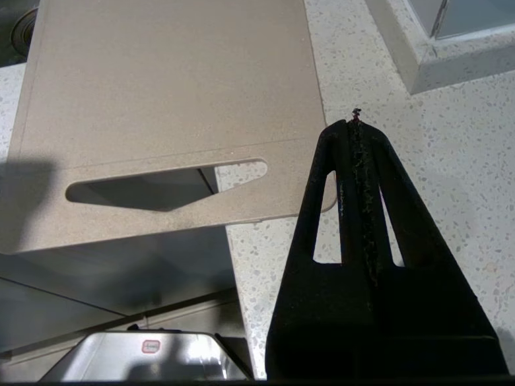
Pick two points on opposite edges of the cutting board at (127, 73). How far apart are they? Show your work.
Real size ≈ 24.9 cm
Endpoints: (22, 87), (311, 49)
Size in the image = √((311 − 22)² + (87 − 49)²) = 291 px
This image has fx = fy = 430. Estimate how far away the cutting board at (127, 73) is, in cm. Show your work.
Distance from the camera = focal length × real size / size in the image = 430 × 24.9 / 291 = 36.8 cm
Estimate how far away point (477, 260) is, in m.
0.290
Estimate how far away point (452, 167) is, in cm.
32.3
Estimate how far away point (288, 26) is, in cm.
38.5
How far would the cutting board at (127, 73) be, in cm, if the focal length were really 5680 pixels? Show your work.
Distance from the camera = focal length × real size / size in the image = 5680 × 24.9 / 291 = 486.0 cm
